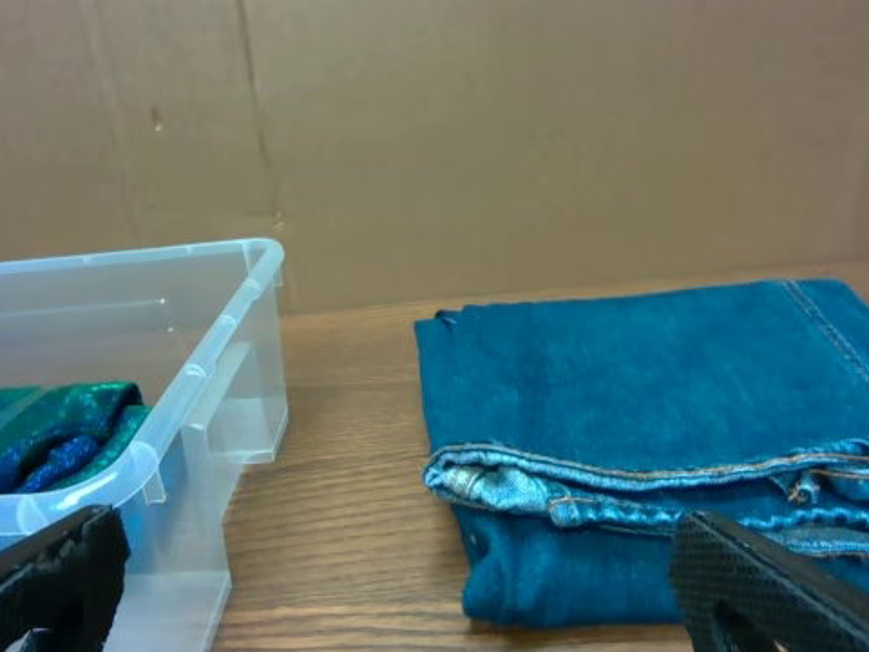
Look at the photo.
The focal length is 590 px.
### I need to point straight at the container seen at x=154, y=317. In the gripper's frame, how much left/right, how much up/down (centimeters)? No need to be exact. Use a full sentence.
The in-plane displacement from the gripper axis to the container seen at x=154, y=317 amounts to 19 cm to the left and 11 cm down.

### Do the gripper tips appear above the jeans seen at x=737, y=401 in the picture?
No.

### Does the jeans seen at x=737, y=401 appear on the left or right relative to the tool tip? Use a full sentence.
To bring the tool in line with the jeans seen at x=737, y=401, nudge it right.

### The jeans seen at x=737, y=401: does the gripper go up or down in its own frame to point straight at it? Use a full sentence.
To aim directly at the jeans seen at x=737, y=401, the end effector must shift, in its own frame, down.

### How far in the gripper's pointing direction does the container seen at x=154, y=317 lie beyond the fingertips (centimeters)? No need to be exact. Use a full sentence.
The container lies ahead of the gripper tips, along the gripper axis, by 34 cm.

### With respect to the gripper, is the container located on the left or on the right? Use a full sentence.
With the gripper as reference, the container sits to the left.

